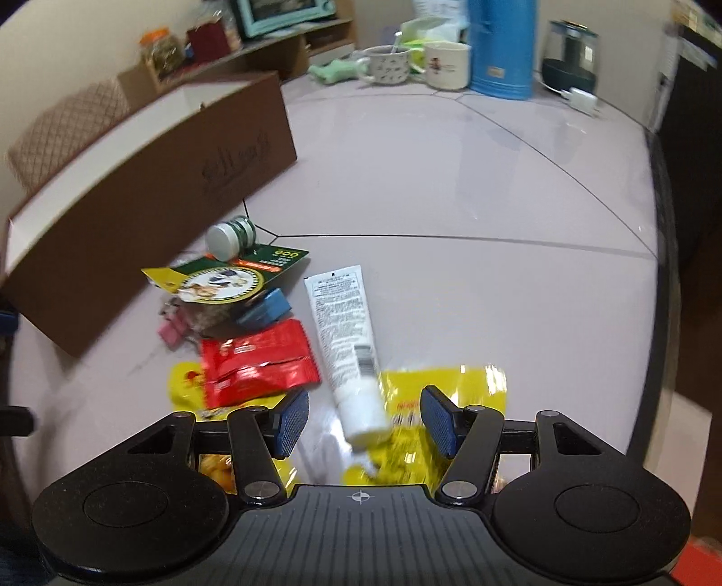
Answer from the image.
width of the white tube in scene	32 mm
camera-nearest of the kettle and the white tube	The white tube
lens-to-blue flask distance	386 mm
